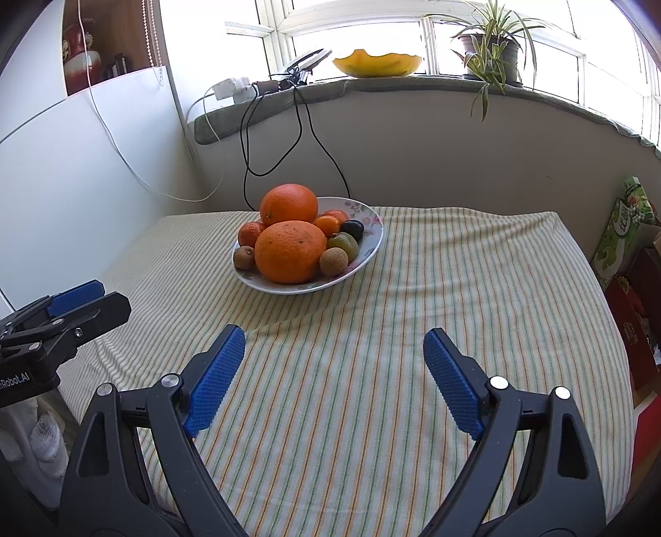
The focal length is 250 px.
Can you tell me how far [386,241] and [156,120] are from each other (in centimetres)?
62.4

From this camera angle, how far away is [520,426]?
1.99 inches

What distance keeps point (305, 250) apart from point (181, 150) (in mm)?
582

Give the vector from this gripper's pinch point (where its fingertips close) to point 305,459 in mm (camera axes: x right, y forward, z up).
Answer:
(-19, 5, -99)

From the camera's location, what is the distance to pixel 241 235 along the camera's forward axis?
0.270 metres

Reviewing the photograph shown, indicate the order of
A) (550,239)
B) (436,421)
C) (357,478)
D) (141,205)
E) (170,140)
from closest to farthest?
1. (357,478)
2. (436,421)
3. (550,239)
4. (141,205)
5. (170,140)

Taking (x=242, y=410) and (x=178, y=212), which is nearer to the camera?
(x=242, y=410)

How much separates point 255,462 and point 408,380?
13.0 cm

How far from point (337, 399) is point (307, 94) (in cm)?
51.7

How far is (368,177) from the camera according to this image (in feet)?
1.739

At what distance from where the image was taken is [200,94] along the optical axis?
55.0 centimetres

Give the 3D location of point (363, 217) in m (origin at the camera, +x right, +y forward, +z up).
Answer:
(0.038, 0.305, 0.054)

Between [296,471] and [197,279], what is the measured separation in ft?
0.873

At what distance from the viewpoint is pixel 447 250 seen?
274 millimetres

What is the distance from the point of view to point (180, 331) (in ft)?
0.778

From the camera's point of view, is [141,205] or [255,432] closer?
[255,432]

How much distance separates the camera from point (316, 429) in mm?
151

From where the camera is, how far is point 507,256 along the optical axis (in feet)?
0.804

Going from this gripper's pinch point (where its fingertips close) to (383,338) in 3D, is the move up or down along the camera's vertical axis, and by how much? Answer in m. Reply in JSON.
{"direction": "down", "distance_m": 0.029}

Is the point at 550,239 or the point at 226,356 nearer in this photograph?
the point at 226,356

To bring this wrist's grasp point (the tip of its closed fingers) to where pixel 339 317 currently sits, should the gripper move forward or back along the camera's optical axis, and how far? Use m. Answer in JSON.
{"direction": "forward", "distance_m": 0.100}

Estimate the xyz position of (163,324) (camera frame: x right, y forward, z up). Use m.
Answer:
(-0.204, 0.250, -0.075)

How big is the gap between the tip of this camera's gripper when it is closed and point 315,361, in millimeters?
83

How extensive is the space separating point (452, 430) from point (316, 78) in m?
0.954

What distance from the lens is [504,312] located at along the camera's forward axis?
0.641 ft

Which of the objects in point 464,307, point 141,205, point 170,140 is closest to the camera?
point 464,307

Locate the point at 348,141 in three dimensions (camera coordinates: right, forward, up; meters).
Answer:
(0.034, 0.486, 0.250)
